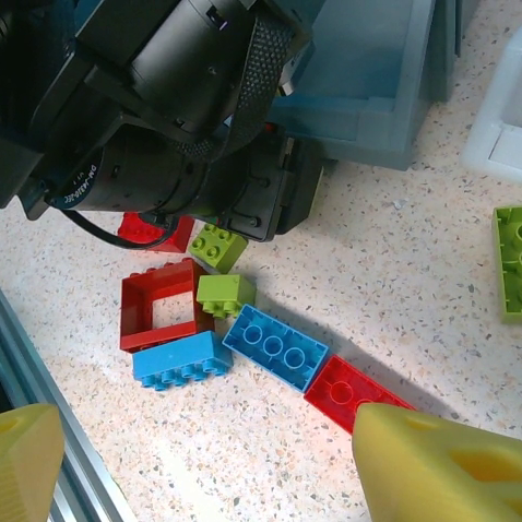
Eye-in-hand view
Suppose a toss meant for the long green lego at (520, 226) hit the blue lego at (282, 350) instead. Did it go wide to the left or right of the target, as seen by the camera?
Left.

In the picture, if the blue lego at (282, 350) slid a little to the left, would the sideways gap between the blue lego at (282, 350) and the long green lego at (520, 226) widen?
Yes.

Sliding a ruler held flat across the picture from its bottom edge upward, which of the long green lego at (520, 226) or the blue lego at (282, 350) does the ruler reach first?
The blue lego.

